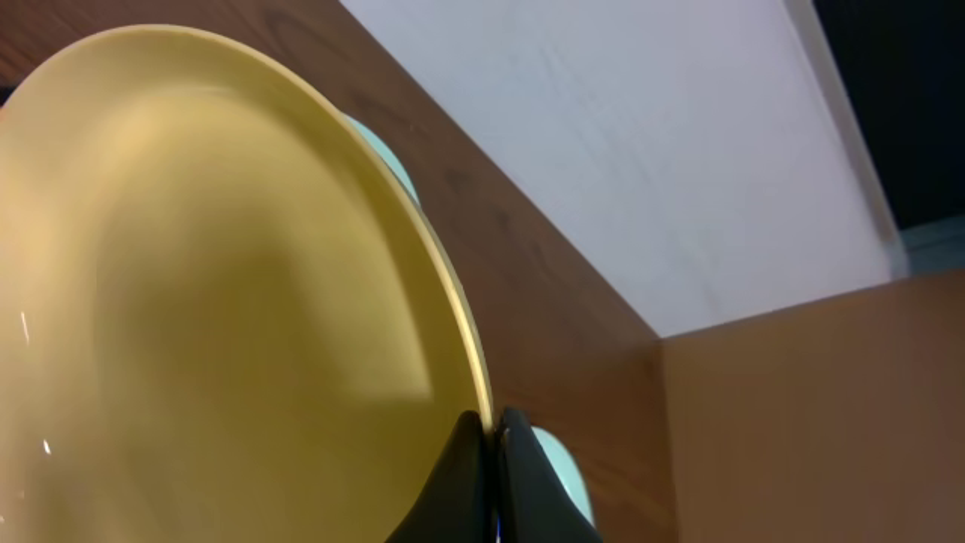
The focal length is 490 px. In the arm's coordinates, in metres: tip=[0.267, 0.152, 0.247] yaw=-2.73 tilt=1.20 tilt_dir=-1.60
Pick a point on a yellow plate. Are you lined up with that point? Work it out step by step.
Yellow plate: pixel (226, 302)
Going straight down, the gripper lands at: (377, 469)
Offset right in the image: about -0.035 m
Offset up in the image: about 0.039 m
Image right, in the arm's axes = (cos(yaw), sin(yaw)) = (cos(-2.73), sin(-2.73)) = (-0.916, -0.400)
Image up, in the arm's axes = (-sin(yaw), cos(yaw)) = (0.400, -0.916)
Move = offset right * image right + offset up * image up = -0.035 * (-0.916, -0.400) + 0.039 * (0.400, -0.916) = (0.048, -0.022) m
Target = tip + move = (0.267, 0.152) + (0.048, -0.022) = (0.315, 0.130) m
Distance to move = sqrt(0.048^2 + (-0.022)^2) = 0.053 m
Lined up (within 0.02 m)? 0.053 >= 0.02, so no
